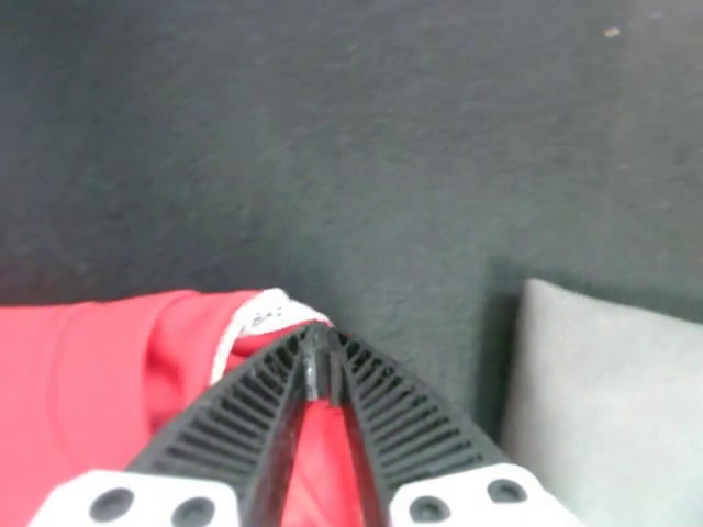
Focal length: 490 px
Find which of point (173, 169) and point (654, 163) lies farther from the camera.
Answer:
Of point (173, 169) and point (654, 163), the more remote from the camera is point (654, 163).
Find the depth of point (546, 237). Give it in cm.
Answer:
Looking through the camera, point (546, 237) is about 15.3 cm away.
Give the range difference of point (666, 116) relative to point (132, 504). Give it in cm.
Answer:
Along the optical axis, point (666, 116) is offset behind point (132, 504) by 9.4 cm.
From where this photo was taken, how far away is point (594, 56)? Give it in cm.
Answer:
The range from the camera to point (594, 56) is 16.3 cm.
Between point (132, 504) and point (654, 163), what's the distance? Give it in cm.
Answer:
Measured in 3D, the distance from point (132, 504) to point (654, 163) is 17.1 cm.
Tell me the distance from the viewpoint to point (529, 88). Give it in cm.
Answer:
Point (529, 88) sits 15.6 cm from the camera.
